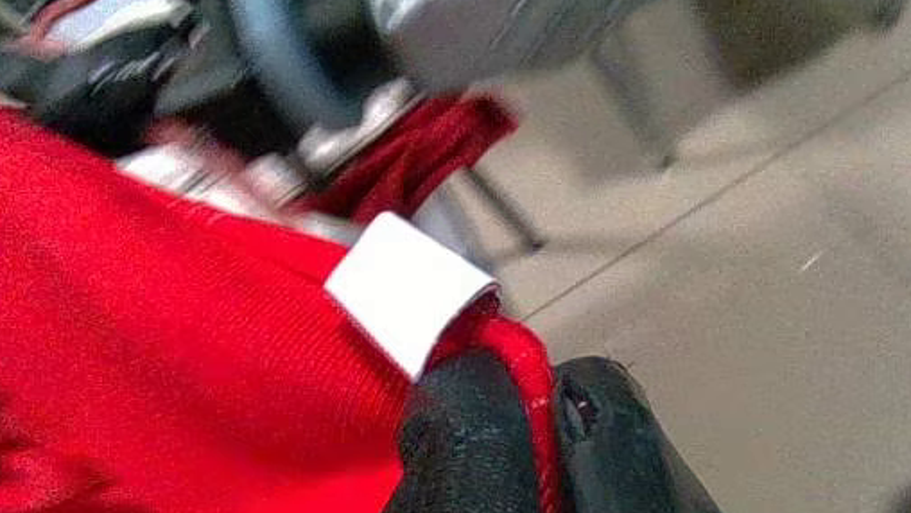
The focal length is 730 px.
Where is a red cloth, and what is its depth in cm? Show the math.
Pixel: (447, 135)
Edges: (385, 132), (432, 189)
Apparent size = sqrt((432 - 385)^2 + (189 - 132)^2) = 74 px
Physical size: about 3.6 cm
Distance from the camera = focal length * physical size / apparent size = 730 * 3.6 / 74 = 35.5 cm
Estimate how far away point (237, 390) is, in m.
0.113
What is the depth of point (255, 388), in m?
0.112
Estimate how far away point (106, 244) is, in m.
0.123
